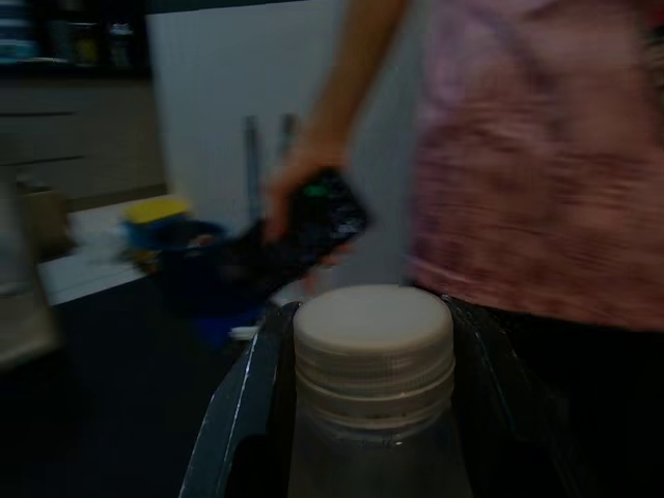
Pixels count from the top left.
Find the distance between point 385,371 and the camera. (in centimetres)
7.5 centimetres
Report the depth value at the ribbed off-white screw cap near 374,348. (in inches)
2.9 inches
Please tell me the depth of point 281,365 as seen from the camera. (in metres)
0.079 metres
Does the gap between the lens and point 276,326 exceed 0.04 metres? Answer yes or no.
yes
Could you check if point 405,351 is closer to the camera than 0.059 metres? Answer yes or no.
no
